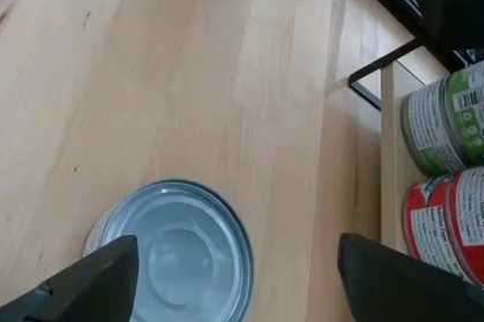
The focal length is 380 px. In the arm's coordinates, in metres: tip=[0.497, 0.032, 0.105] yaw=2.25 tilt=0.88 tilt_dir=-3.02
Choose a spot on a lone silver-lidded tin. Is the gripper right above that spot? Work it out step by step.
Lone silver-lidded tin: at (173, 270)
Going straight down, the gripper lands at: (111, 282)
Offset right in the image ≈ 0.020 m
Offset up in the image ≈ 0.004 m
Image right, in the arm's axes = (cos(yaw), sin(yaw)) = (cos(2.25), sin(2.25)) = (-0.628, 0.778)
Image up, in the arm's axes = (-sin(yaw), cos(yaw)) = (-0.778, -0.628)
Move = offset right * image right + offset up * image up = 0.020 * (-0.628, 0.778) + 0.004 * (-0.778, -0.628) = (-0.016, 0.013) m
New position = tip + move = (0.497, 0.032) + (-0.016, 0.013) = (0.481, 0.045) m
Length of the move = sqrt((-0.016)^2 + 0.013^2) = 0.021 m
Lined up (within 0.02 m)? 0.021 >= 0.02, so no
